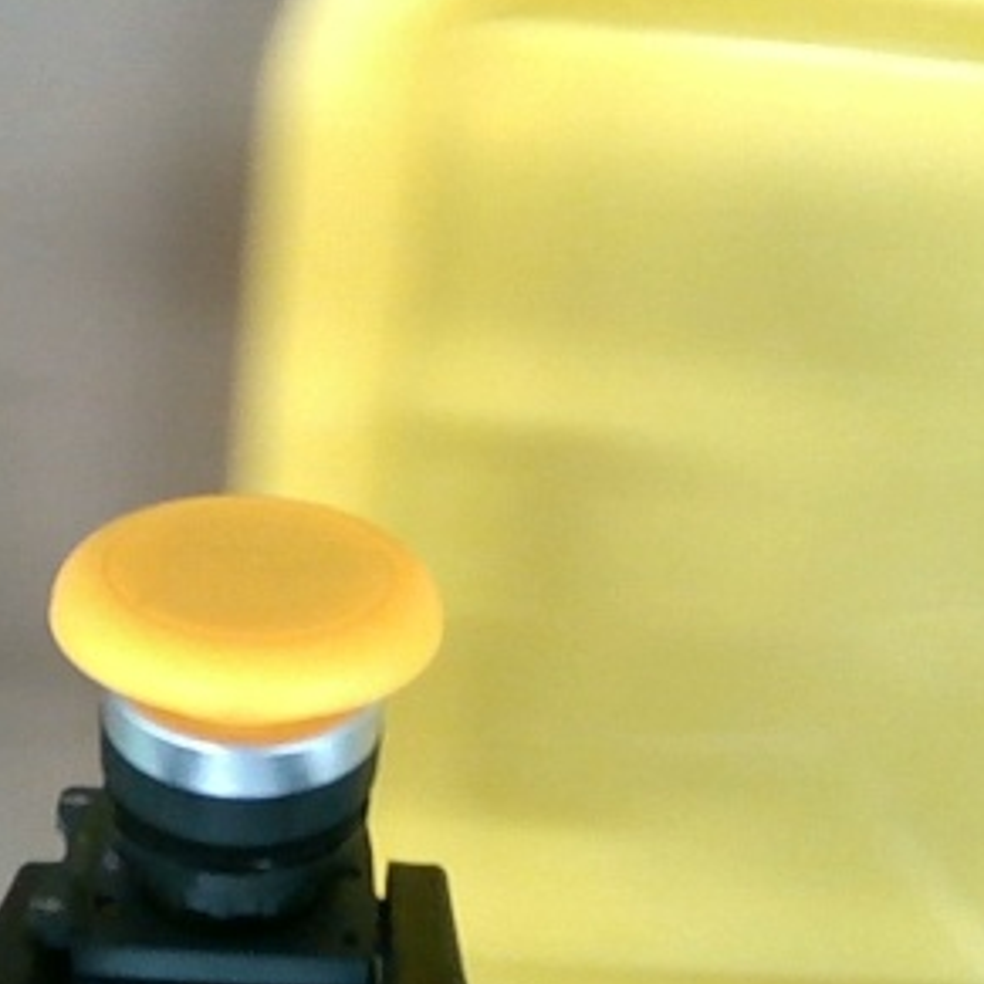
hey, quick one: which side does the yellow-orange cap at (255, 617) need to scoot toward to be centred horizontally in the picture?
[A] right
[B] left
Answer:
[A] right
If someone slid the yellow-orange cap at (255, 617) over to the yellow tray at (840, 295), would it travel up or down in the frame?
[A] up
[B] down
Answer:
[A] up
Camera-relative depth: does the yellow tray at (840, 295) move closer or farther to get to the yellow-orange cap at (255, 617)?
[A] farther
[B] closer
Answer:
[B] closer
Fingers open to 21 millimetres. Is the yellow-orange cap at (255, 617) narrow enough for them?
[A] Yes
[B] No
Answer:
[B] No
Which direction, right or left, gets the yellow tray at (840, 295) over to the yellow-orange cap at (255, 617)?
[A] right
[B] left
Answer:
[B] left
